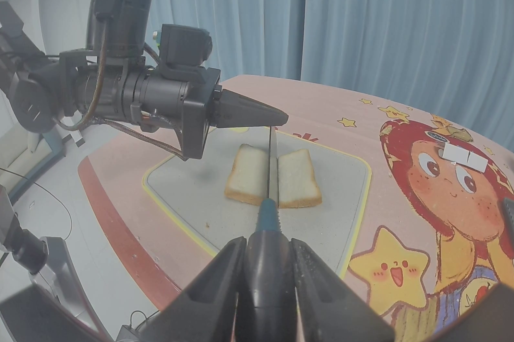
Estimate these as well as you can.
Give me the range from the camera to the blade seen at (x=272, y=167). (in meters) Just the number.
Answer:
0.195
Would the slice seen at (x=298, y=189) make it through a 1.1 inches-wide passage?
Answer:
no
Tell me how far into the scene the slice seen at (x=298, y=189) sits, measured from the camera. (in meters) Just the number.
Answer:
0.171
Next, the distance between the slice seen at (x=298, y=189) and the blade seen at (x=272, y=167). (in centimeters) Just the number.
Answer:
4.2
